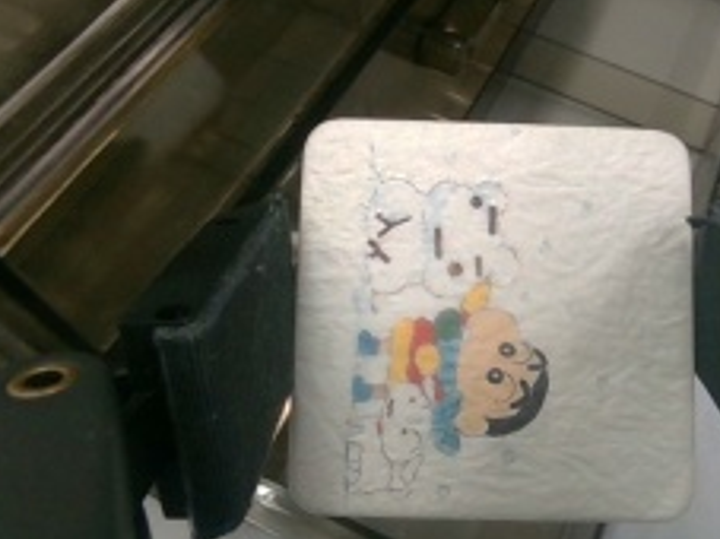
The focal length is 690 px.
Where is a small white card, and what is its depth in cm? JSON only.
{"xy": [496, 388], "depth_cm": 8.8}
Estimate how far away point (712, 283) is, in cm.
9.4
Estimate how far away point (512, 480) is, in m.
0.088
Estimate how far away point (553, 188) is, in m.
0.092
